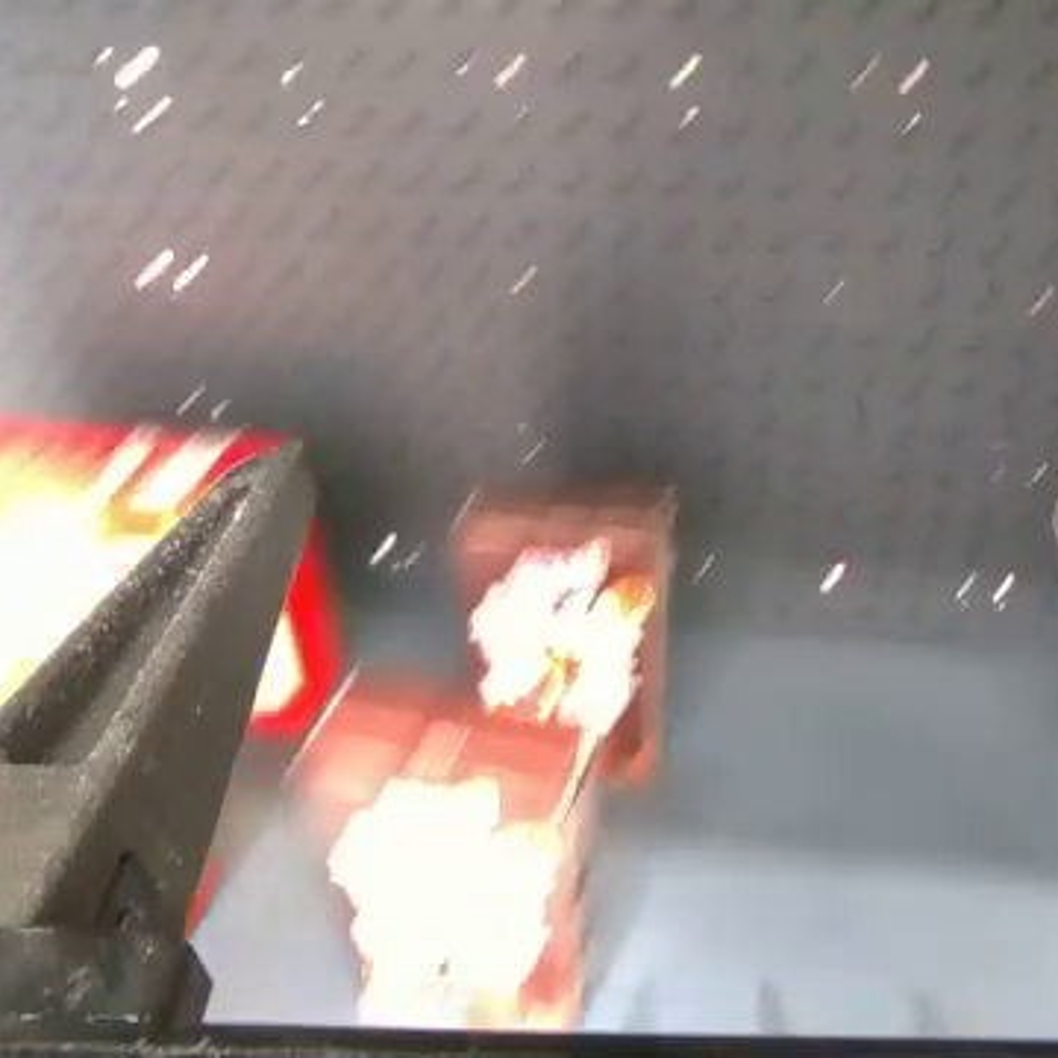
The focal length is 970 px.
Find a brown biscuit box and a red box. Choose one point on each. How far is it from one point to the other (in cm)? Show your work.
Brown biscuit box: pixel (559, 553), depth ≈ 41.3 cm
Red box: pixel (442, 789), depth ≈ 33.3 cm
Difference in the image plane ≈ 8.8 cm
Depth difference = 41.3 - 33.3 = 8.0 cm
Total distance = √(difference in the image plane² + depth difference²) = √(8.8² + 8.0²) = 11.9 cm
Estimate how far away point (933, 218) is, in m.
0.427
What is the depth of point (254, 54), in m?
0.437
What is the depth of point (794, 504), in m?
0.539
